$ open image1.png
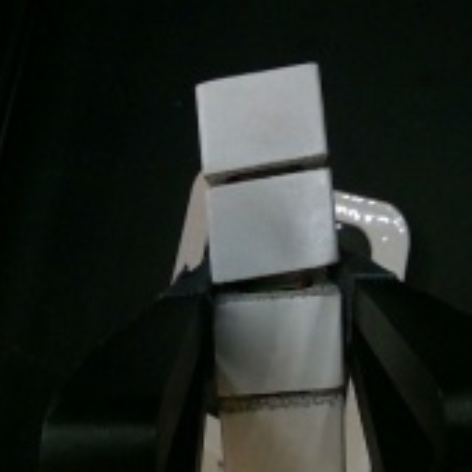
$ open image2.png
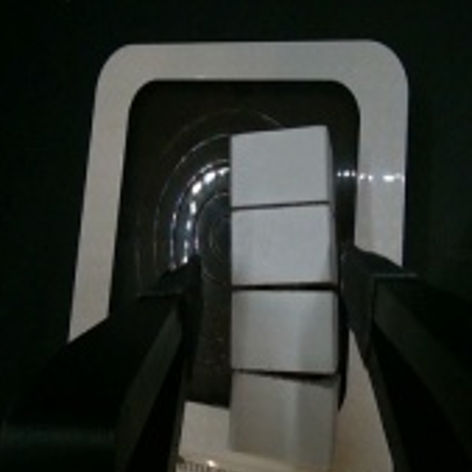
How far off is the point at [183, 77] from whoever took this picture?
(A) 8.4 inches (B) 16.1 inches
(A) 8.4 inches
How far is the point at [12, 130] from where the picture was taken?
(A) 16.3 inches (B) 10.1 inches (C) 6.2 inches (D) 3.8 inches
(B) 10.1 inches
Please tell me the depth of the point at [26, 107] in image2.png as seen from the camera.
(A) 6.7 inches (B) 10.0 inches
(B) 10.0 inches
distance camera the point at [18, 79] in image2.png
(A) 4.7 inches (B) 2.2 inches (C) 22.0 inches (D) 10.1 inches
(D) 10.1 inches
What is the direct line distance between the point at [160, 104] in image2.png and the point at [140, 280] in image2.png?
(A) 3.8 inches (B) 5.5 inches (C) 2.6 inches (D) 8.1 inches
(C) 2.6 inches
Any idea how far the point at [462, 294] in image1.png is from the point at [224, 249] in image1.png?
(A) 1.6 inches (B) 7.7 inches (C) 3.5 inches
(B) 7.7 inches
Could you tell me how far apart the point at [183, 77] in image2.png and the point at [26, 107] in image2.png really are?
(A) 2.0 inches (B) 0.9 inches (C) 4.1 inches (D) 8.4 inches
(C) 4.1 inches
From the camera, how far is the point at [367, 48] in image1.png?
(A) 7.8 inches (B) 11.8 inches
(B) 11.8 inches
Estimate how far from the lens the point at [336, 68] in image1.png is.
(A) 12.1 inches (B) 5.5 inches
(A) 12.1 inches
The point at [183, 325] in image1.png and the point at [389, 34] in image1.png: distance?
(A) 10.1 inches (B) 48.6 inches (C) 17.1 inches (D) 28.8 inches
(A) 10.1 inches
